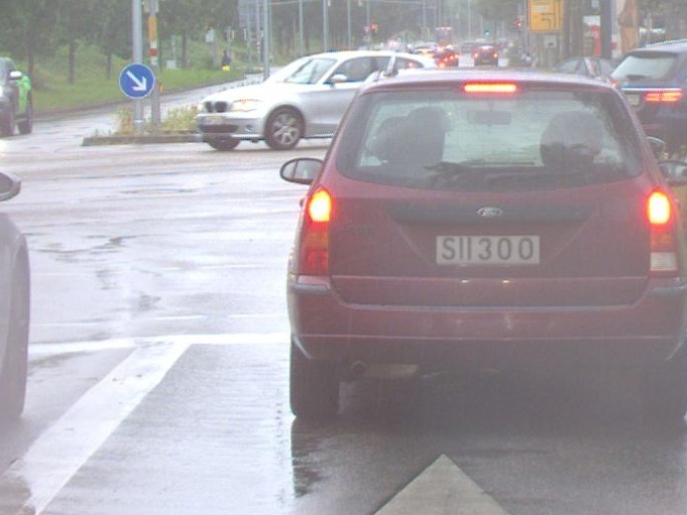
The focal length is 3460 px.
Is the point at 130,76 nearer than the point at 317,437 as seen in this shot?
No

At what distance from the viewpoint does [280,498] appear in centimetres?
1395

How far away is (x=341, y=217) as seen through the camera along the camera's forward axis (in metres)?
13.7

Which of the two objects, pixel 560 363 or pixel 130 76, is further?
pixel 130 76

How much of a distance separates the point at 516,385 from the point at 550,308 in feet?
2.66

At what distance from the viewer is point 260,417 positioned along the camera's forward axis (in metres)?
13.9

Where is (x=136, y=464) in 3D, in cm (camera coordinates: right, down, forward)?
(-79, 79, 1338)

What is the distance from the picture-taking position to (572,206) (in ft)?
45.1

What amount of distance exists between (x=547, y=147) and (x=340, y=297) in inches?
43.3

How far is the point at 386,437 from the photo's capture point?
13.9 metres

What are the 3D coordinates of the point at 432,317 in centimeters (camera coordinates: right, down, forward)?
(35, 24, 1371)

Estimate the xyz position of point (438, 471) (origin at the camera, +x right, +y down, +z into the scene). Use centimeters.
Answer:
(35, 79, 1285)

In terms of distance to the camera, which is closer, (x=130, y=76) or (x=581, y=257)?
(x=581, y=257)

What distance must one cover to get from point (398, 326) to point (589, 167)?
130 centimetres

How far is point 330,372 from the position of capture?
552 inches

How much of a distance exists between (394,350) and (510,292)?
52 centimetres

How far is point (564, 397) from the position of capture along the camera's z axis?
572 inches

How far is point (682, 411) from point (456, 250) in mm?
1477

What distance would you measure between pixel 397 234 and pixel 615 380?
1.28 metres

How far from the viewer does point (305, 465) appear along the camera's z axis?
45.3ft

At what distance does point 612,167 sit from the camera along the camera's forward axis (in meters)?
14.5
